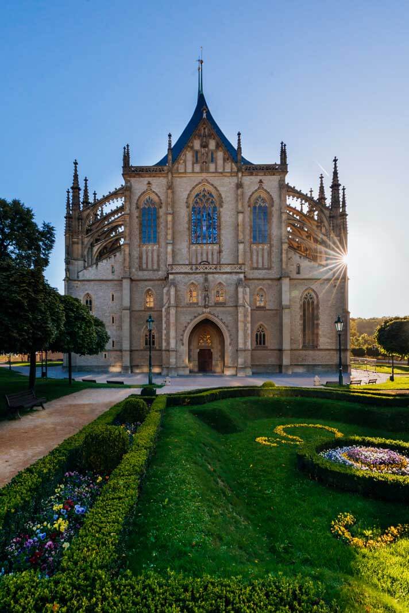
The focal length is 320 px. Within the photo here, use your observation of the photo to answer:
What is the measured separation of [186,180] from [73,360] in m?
24.8

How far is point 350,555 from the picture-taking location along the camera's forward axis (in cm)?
605

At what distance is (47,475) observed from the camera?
6.75 meters

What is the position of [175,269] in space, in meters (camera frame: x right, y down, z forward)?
(-3.18, -4.02, 35.31)

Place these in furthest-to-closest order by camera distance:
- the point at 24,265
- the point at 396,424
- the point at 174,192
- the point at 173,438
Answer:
the point at 174,192, the point at 24,265, the point at 396,424, the point at 173,438

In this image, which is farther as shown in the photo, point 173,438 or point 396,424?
point 396,424

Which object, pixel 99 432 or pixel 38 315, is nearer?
pixel 99 432

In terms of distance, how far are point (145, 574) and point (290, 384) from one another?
23790 millimetres

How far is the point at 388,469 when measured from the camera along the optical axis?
940 centimetres

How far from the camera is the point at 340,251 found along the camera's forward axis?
38.9 metres

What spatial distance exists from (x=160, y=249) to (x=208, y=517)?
3310cm

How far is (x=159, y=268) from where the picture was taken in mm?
37125

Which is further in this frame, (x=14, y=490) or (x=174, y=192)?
(x=174, y=192)

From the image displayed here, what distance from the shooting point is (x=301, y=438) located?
41.3 ft

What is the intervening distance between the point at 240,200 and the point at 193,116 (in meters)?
18.0

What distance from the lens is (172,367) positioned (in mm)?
33531

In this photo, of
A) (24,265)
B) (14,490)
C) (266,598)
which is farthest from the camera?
(24,265)

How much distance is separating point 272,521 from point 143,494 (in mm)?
3011

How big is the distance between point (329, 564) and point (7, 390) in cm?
2112

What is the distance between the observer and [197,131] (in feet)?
123

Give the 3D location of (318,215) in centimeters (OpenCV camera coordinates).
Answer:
(1442, -1155, 4078)

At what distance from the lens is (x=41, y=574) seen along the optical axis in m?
4.74

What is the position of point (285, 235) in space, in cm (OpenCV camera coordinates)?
(928, -807, 3684)
